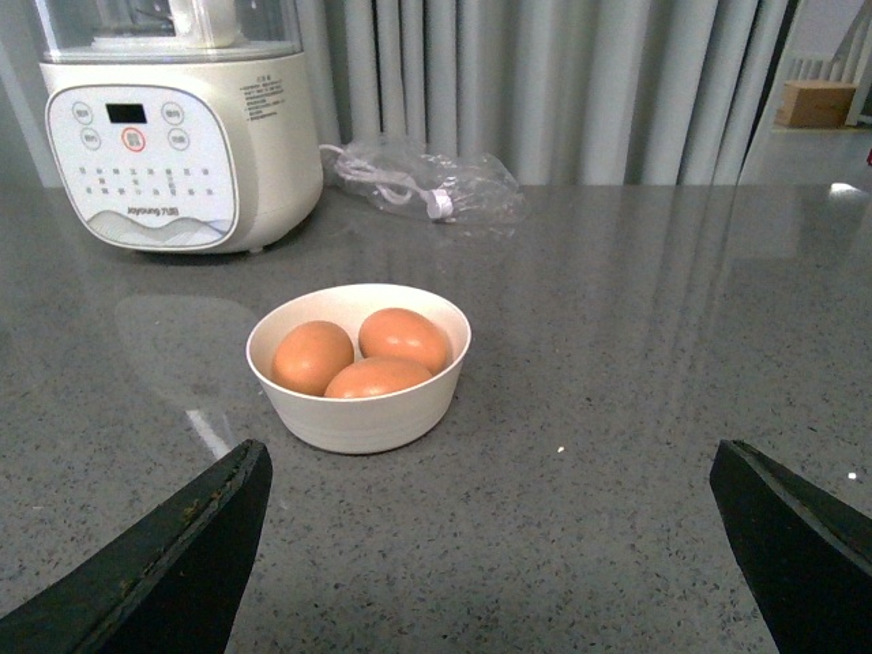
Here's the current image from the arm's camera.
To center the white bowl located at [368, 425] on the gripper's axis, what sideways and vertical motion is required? 4.0 centimetres left; 9.4 centimetres down
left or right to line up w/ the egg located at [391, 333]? left
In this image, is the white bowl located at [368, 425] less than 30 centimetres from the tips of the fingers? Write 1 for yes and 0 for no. 1
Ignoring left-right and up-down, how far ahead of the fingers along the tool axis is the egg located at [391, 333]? around 18.4 centimetres
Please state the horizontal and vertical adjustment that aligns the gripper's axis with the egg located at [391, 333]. 3.4 centimetres left; 8.0 centimetres down
